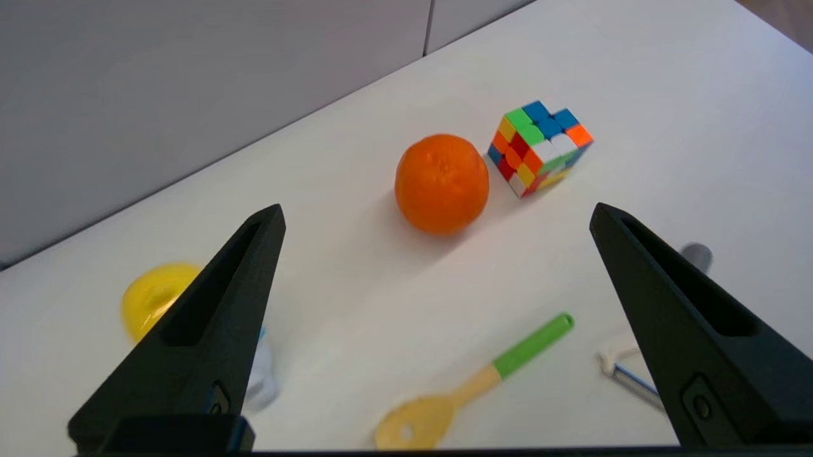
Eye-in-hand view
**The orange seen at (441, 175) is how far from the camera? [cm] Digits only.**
29.8

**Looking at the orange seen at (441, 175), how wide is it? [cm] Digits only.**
7.1

